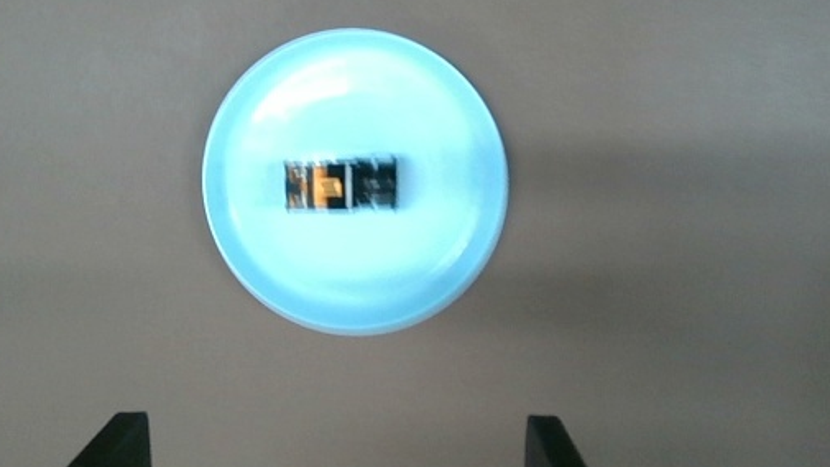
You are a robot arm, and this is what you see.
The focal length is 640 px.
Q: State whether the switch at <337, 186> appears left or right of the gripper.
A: left
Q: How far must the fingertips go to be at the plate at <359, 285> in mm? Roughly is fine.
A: 247
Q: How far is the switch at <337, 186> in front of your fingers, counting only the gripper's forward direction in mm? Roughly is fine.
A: 221
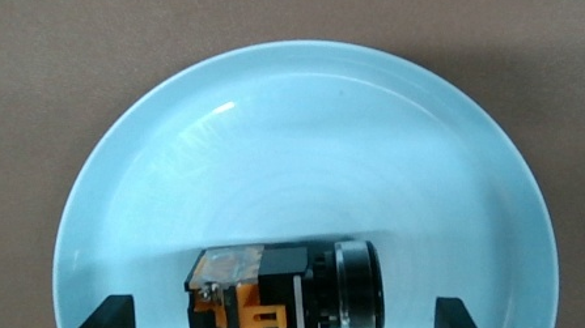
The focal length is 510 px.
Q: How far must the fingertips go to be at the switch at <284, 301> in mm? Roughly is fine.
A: 7
